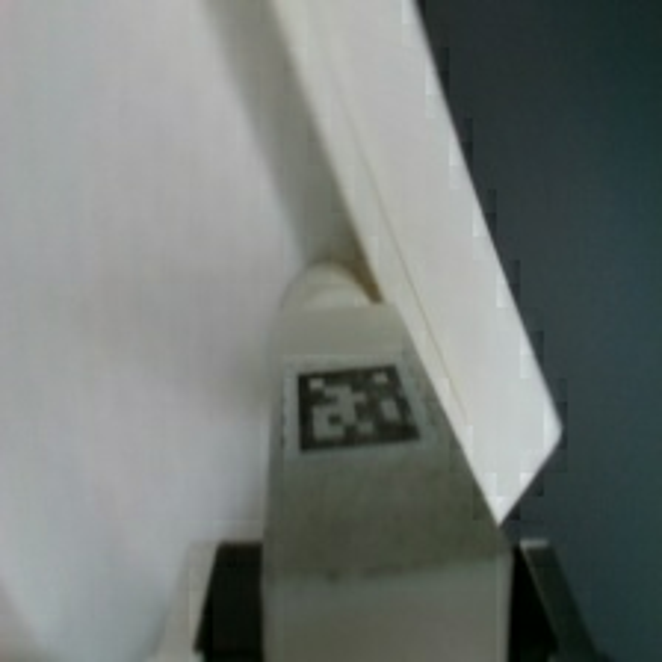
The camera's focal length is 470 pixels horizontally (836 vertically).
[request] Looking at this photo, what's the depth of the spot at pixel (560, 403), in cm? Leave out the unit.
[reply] 15.8
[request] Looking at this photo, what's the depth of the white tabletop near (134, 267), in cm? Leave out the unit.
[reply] 13.6
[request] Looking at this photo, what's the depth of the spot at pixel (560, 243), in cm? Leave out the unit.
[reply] 15.2
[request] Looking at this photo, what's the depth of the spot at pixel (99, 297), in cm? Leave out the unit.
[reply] 13.6
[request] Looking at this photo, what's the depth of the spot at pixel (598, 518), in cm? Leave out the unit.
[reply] 16.5
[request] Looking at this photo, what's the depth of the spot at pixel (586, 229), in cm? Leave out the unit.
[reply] 15.2
